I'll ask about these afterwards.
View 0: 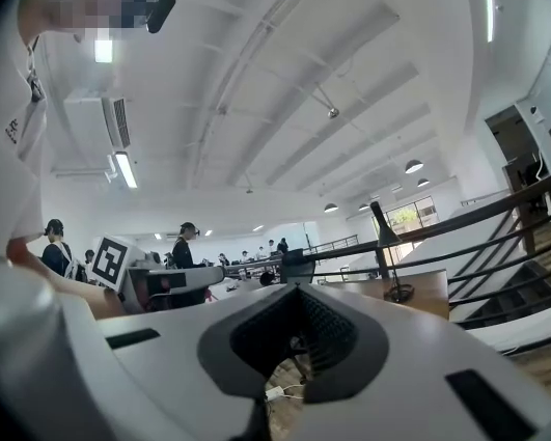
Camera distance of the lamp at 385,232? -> 2.4 feet
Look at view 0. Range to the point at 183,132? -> 8.7 feet
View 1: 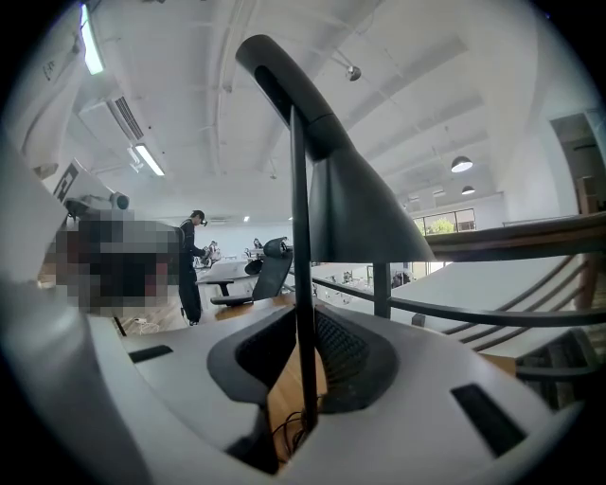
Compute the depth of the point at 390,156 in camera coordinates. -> 13.2 feet
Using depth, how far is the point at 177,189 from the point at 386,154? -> 23.2 feet
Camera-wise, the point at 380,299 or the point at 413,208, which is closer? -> The point at 380,299
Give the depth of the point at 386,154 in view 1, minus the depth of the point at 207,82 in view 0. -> 6.9 feet
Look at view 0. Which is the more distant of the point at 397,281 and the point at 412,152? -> The point at 412,152
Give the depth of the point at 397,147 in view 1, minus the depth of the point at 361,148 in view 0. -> -2.7 feet
